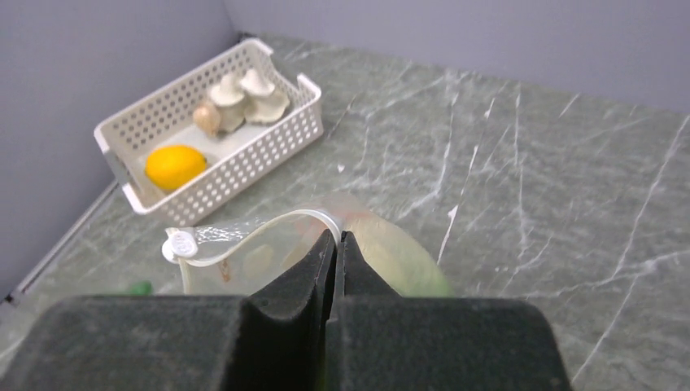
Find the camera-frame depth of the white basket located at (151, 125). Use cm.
58.0 cm
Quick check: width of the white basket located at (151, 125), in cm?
29.8 cm
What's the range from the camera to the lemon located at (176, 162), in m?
0.509 m
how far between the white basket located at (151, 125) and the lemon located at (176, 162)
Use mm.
124 mm
